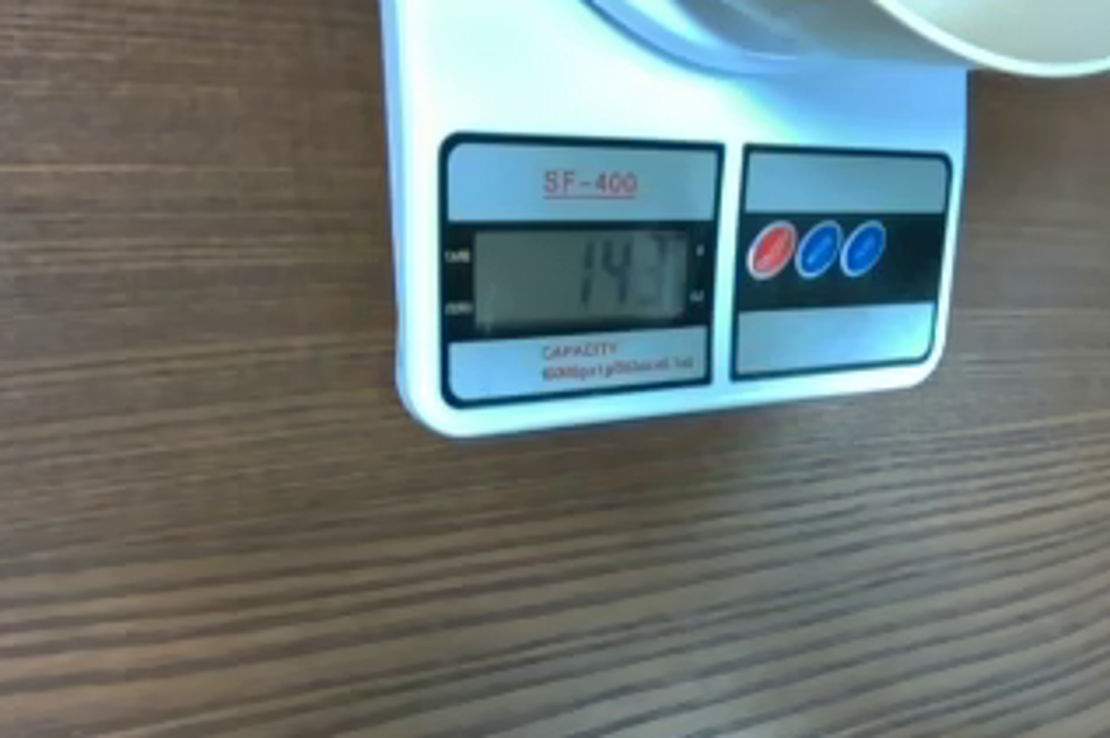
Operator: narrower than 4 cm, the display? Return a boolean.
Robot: True
